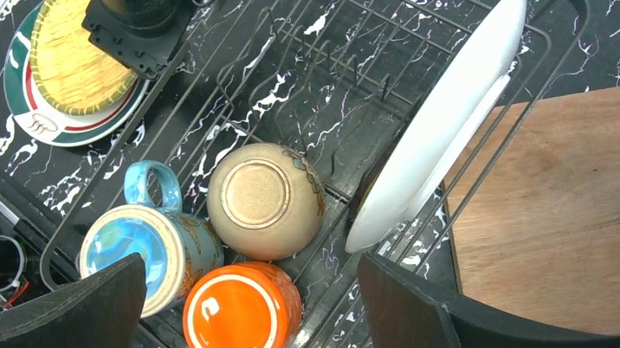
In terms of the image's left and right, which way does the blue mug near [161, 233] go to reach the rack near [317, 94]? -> right
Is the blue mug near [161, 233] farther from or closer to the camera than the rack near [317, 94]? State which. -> closer
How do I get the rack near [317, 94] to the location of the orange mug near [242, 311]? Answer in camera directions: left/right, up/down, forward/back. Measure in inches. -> 2.9 inches to the left / 7.8 inches down / 4.7 inches back
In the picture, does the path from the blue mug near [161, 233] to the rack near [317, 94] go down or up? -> up
